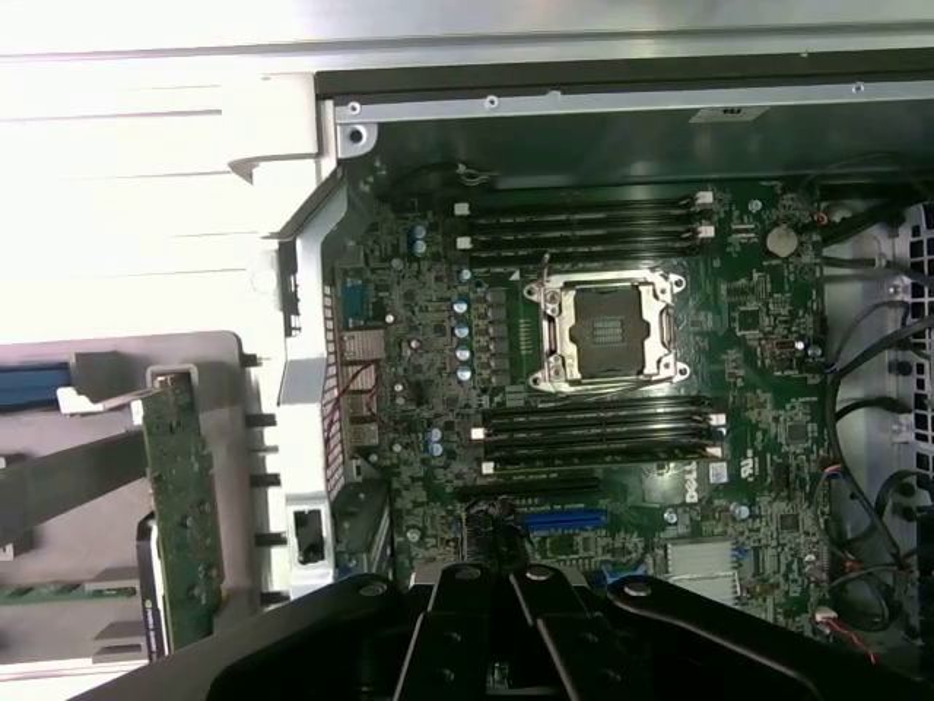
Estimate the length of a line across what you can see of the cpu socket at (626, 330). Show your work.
True span ≈ 8.3 cm
Edge pixels: (542, 334), (673, 328)
Apparent span = √((673 − 542)² + (334 − 328)²) = 131 px
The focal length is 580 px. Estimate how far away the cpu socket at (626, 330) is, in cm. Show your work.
Depth = focal length × true span / apparent span = 580 × 8.3 / 131 = 36.7 cm
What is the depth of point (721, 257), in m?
0.362
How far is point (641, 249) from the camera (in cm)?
35.8
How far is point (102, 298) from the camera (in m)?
0.370
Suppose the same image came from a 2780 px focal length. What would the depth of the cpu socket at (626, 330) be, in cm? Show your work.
Depth = focal length × true span / apparent span = 2780 × 8.3 / 131 = 176.1 cm
